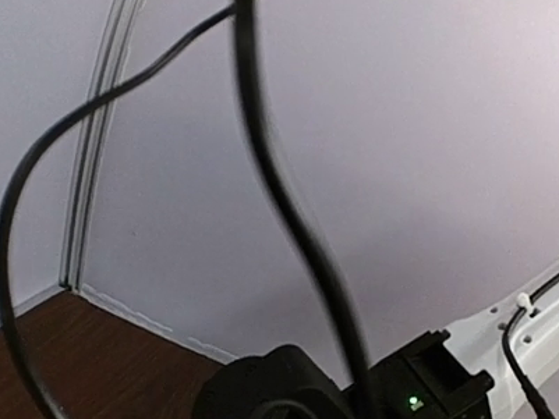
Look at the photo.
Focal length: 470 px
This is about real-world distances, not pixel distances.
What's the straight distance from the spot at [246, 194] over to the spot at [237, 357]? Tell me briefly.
Around 26 cm, point to point.

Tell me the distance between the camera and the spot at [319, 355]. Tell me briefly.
68 cm from the camera.

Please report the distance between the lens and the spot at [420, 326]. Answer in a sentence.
Its depth is about 64 cm.

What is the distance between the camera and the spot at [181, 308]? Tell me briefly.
73 cm, roughly.

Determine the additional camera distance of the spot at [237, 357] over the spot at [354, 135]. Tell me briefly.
11 cm more distance.

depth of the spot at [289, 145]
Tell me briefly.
Estimated at 64 cm.

